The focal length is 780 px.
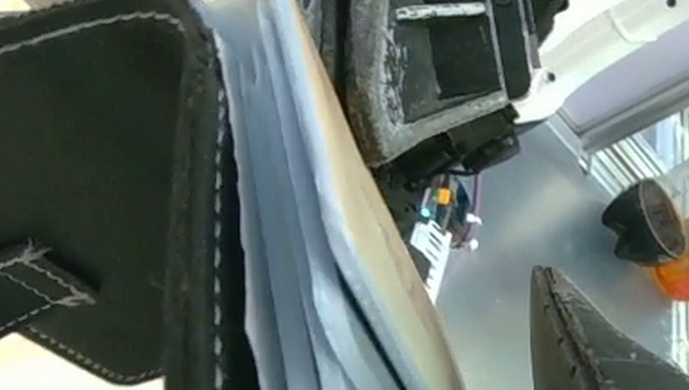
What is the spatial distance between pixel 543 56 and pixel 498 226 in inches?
10.37

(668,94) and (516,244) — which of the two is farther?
(668,94)

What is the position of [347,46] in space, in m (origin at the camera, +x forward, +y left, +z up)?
(0.133, -0.001, 0.025)

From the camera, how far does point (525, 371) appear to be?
0.714 metres

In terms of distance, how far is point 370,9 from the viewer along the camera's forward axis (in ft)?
0.440

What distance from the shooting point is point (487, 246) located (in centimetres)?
75.6

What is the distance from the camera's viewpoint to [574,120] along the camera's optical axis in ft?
3.202

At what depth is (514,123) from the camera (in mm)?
592

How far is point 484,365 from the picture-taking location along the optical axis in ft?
2.220

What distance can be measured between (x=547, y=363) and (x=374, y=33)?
6.1 centimetres

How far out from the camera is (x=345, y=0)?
0.456 ft

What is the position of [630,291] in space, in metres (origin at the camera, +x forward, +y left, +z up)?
(0.919, -0.350, -0.118)

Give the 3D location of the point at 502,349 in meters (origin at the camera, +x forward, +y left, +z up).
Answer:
(0.705, -0.146, -0.141)

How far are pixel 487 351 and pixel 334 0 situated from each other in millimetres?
593

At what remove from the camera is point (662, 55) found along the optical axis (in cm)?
87.9

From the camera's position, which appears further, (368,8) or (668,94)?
(668,94)

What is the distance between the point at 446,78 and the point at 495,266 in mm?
586

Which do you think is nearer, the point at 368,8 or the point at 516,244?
the point at 368,8

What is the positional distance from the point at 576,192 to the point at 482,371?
33.8 centimetres

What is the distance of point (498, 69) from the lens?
185mm

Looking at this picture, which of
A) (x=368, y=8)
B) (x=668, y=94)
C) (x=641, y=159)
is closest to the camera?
(x=368, y=8)

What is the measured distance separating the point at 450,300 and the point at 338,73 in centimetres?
57.1

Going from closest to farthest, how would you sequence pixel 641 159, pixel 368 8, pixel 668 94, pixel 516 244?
pixel 368 8
pixel 516 244
pixel 668 94
pixel 641 159
